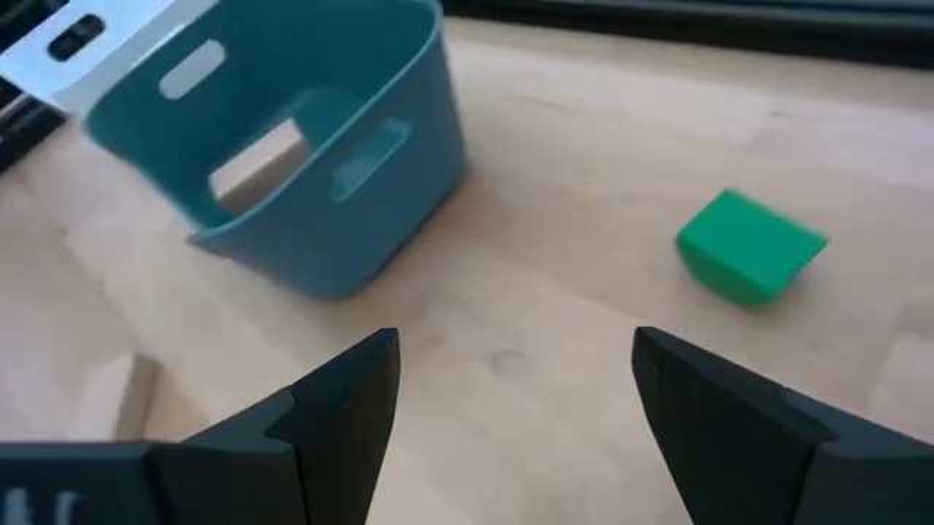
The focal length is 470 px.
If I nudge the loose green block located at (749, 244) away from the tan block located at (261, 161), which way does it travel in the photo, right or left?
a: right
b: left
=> a
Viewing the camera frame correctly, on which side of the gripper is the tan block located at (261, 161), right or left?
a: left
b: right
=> a
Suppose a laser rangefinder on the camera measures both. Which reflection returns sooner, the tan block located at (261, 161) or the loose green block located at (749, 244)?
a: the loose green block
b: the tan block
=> a
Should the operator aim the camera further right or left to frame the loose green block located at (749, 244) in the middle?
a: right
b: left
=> a
